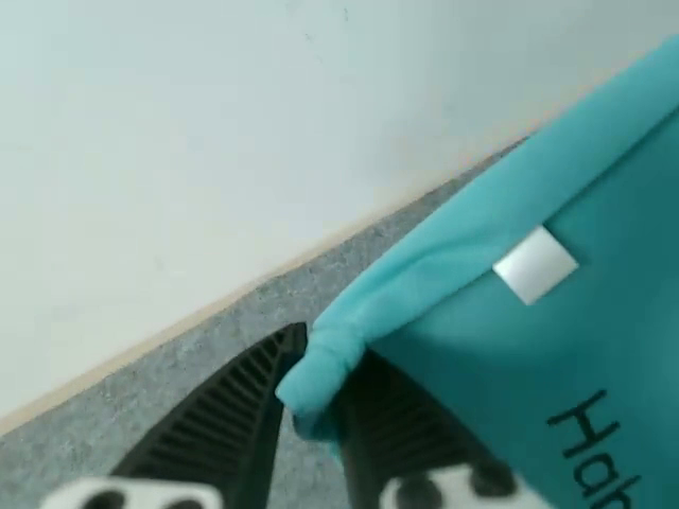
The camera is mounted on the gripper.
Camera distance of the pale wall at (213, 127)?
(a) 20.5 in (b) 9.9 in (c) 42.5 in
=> b
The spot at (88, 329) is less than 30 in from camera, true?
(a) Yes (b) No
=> a
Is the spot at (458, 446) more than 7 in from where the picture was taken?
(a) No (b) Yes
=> a
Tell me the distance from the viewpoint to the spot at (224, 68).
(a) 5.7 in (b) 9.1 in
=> b
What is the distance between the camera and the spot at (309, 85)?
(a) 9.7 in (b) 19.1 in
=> a
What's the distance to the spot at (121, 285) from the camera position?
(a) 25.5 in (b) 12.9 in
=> b
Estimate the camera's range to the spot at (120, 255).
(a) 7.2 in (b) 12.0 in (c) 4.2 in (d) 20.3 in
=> b
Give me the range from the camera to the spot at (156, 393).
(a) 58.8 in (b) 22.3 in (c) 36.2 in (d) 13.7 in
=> d
